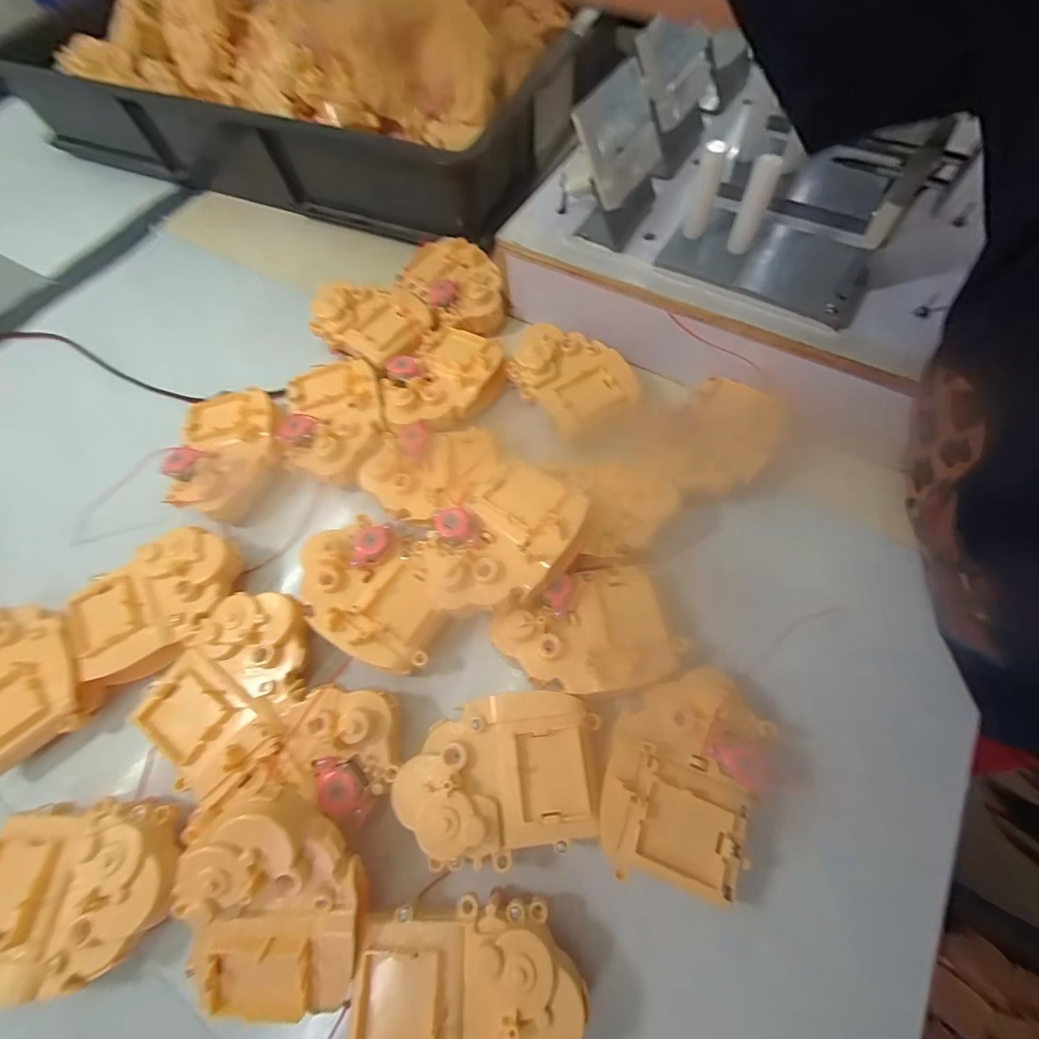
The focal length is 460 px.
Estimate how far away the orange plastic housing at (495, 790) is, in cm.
23.7
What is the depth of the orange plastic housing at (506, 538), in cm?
26.2
